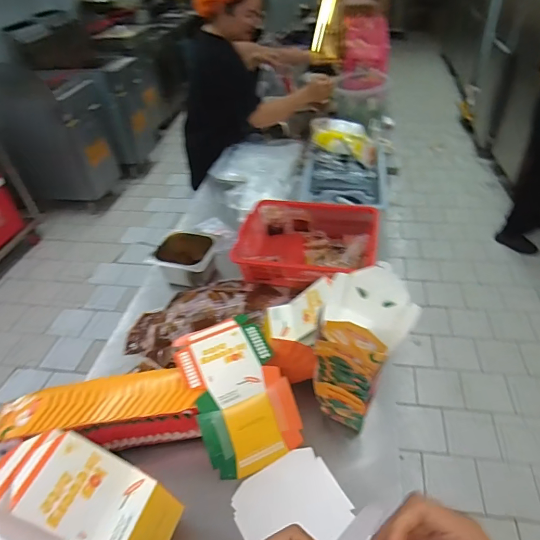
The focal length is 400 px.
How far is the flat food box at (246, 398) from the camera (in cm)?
79.2
